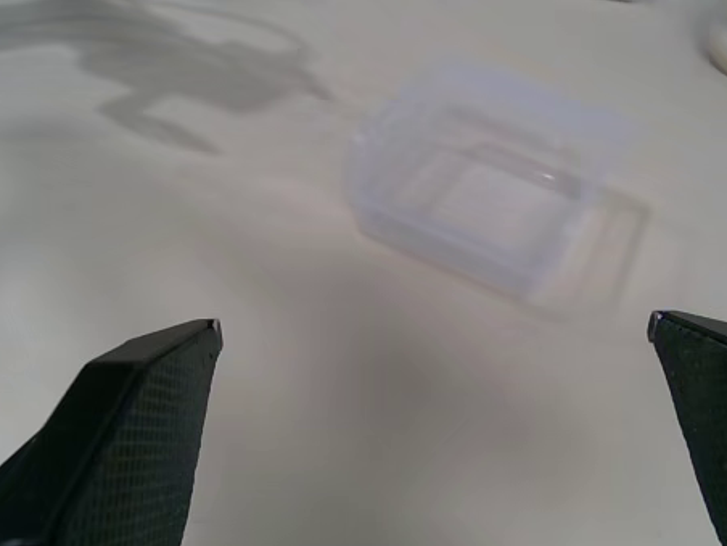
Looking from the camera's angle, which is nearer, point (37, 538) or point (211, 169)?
point (37, 538)

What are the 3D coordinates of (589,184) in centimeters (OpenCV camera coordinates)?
(11.7, -4.6, 32.4)

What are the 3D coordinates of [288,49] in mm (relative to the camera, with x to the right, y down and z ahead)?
(-47, -141, 404)

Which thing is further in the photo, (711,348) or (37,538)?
(711,348)

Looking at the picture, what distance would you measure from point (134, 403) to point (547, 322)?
205mm

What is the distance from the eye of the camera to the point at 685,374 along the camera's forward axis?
0.09 meters

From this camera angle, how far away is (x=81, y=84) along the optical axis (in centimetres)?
35.1

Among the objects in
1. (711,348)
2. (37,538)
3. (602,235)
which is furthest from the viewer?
(602,235)

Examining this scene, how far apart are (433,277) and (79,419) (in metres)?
0.21

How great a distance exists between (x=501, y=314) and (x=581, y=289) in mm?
43

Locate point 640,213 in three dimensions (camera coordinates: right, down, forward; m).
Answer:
(0.139, -0.030, 0.311)

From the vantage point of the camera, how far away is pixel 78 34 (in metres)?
0.39

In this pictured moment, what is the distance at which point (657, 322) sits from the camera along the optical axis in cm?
9.9

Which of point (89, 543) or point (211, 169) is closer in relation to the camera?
point (89, 543)

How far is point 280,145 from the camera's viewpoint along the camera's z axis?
32.8 centimetres

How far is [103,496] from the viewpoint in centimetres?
6.3

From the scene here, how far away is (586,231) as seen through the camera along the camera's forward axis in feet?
0.98

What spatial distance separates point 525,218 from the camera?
0.30 m

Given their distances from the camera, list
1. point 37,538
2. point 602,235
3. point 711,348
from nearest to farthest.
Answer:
point 37,538 → point 711,348 → point 602,235

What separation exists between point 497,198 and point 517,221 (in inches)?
0.71

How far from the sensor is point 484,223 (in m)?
0.29

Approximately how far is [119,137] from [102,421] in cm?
28.1
